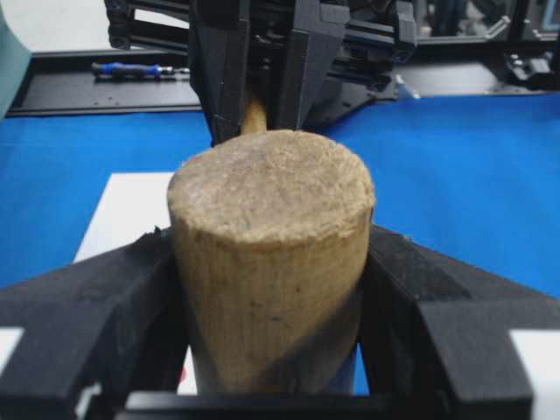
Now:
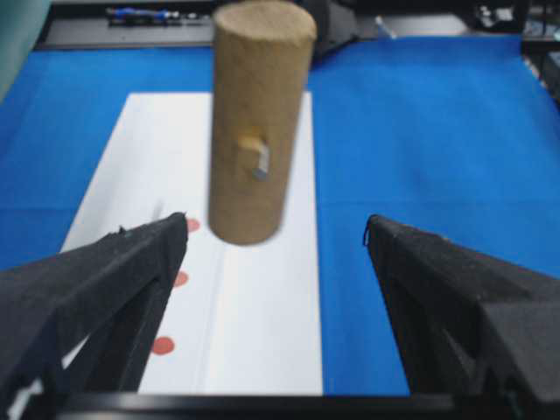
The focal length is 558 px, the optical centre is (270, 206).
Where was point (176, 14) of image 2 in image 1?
[169, 69]
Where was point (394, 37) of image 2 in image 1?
[416, 97]
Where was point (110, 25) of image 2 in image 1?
[96, 82]
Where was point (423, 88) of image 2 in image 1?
[454, 161]
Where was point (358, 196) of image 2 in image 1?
hidden
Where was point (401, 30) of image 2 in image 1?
[422, 86]
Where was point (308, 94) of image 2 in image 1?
hidden
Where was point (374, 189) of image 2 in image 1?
hidden
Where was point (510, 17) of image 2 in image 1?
[547, 69]
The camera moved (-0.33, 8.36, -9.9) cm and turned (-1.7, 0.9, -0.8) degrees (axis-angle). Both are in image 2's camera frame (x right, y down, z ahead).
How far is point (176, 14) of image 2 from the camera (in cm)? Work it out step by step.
Match in image 1: (169, 69)
Lens distortion: small
With the camera's turn undone = (169, 69) rotated by (1.7, -0.9, 0.8) degrees = (161, 49)
Disparity in y = 49 - 14 = 35 px
Pixels from centre = 49 - 206 = -157 px
Depth = (focal length * move down - pixels from centre * move ahead) / disparity = (558 * 8.36 - (-157) * (-9.9)) / 35 = (4664.88 - 1554.3) / 35 = 3110.58 / 35 = 88.9 cm
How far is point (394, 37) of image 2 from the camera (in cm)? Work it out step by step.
Match in image 1: (416, 97)
Lens distortion: small
With the camera's turn undone = (416, 97) rotated by (1.7, -0.9, 0.8) degrees = (409, 82)
Disparity in y = 82 - 37 = 45 px
Pixels from centre = 82 - 206 = -124 px
Depth = (focal length * move down - pixels from centre * move ahead) / disparity = (558 * 8.36 - (-124) * (-9.9)) / 45 = (4664.88 - 1227.6) / 45 = 3437.28 / 45 = 76.4 cm
